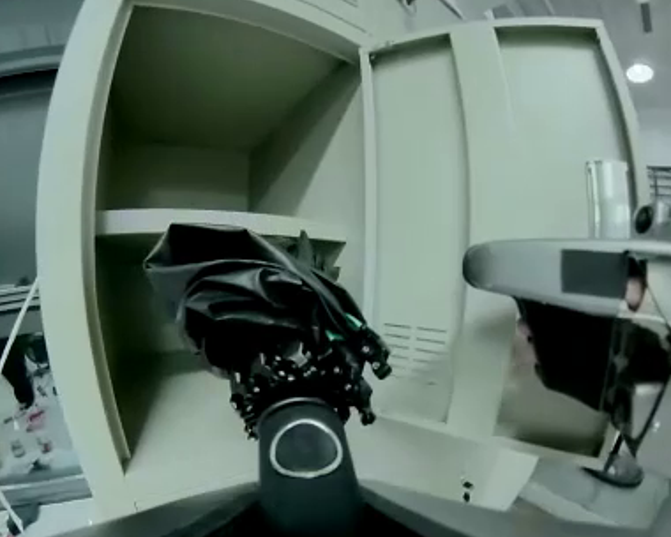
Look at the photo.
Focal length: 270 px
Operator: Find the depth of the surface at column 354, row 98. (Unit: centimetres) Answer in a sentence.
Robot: From the lens, the surface at column 354, row 98 is about 30.8 centimetres away.
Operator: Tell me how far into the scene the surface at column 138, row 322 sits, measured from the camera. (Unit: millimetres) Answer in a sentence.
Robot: In this image, the depth of the surface at column 138, row 322 is roughly 421 millimetres.
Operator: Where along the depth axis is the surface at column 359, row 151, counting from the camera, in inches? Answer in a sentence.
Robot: In this image, the depth of the surface at column 359, row 151 is roughly 11.9 inches.
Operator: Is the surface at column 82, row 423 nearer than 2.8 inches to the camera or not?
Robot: no
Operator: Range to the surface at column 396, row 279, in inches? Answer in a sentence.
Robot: Seen from the camera, the surface at column 396, row 279 lies at a depth of 10.6 inches.
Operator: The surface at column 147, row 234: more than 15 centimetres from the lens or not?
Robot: yes
